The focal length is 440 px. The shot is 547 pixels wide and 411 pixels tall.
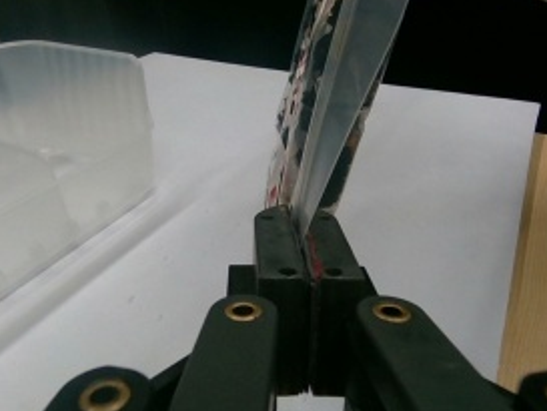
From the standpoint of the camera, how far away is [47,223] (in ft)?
0.778

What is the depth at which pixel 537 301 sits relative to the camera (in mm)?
240

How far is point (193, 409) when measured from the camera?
5.1 cm

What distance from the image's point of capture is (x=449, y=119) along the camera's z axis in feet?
1.415

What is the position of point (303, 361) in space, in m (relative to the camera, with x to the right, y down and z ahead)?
(0.006, 0.030, 0.083)

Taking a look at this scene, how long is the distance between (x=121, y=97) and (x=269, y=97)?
210mm

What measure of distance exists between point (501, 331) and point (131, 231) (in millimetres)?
218

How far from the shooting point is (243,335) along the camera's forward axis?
66 mm

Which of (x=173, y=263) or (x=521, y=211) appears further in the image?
(x=521, y=211)

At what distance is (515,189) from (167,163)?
266 millimetres

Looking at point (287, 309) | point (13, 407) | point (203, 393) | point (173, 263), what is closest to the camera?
point (203, 393)

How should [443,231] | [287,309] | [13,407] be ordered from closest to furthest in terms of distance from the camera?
[287,309], [13,407], [443,231]

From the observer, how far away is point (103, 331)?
0.211 metres

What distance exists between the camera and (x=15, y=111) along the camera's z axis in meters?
0.333

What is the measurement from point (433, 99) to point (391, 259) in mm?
279

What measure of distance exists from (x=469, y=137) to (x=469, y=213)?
126 millimetres

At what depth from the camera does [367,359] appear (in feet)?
0.220

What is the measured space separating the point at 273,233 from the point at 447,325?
0.155m

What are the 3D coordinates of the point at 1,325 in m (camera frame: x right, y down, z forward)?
(-0.140, 0.062, 0.213)

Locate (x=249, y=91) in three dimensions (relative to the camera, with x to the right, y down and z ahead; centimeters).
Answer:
(-2.8, -12.9, 49.7)

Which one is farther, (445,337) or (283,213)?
(283,213)

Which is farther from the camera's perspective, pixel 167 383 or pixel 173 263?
pixel 173 263

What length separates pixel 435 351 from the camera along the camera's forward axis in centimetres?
6.3
